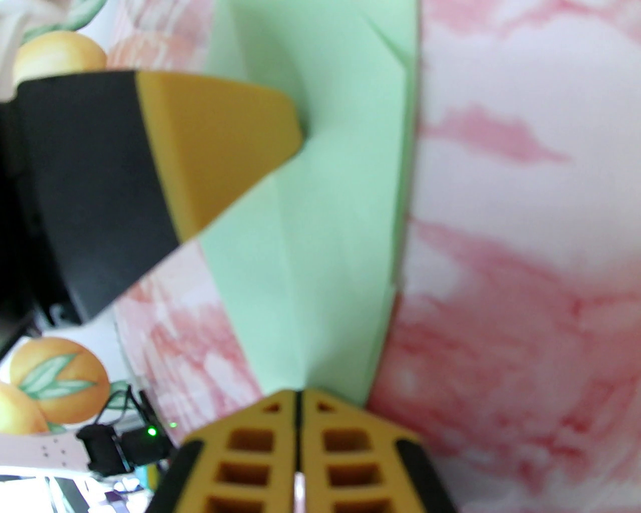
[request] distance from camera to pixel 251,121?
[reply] Around 6.6 centimetres.
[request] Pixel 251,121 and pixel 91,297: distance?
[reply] That's roughly 5.2 centimetres.
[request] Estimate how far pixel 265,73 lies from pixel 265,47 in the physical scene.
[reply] They're about 0.9 centimetres apart.
